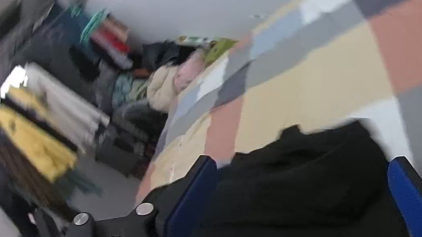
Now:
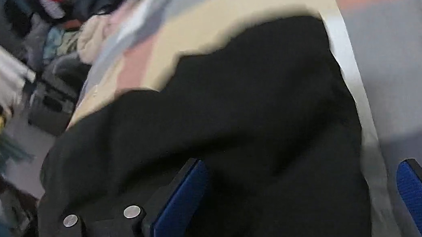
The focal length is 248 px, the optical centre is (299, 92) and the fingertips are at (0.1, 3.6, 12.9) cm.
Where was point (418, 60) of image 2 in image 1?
out of view
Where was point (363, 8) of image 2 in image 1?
[409, 90]
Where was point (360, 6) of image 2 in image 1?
[406, 88]
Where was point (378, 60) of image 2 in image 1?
[420, 132]
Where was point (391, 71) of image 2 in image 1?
out of view
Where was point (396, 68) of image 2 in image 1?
out of view
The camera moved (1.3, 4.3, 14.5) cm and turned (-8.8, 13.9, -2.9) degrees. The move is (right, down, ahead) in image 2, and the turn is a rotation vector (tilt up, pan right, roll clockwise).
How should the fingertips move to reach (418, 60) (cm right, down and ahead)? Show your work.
Same point in image 1: out of view, so can't triangulate
Depth ≈ 22.0 cm
Right of the camera ≈ 11.5 cm
Down from the camera ≈ -3.1 cm
From the fingertips = (right, down, depth) − fingertips = (11.5, -3.1, 22.0) − (0.1, 3.6, 12.9) = (11.4, -6.7, 9.1) cm
Between the fingers? no
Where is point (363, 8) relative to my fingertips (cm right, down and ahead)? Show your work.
Same point in image 1: (409, 90)
Lens distortion: too large to triangulate
Depth ≈ 28.6 cm
Right of the camera ≈ 7.9 cm
Down from the camera ≈ -10.3 cm
From the fingertips = (right, down, depth) − fingertips = (7.9, -10.3, 28.6) − (0.1, 3.6, 12.9) = (7.8, -13.9, 15.7) cm
Between the fingers? no
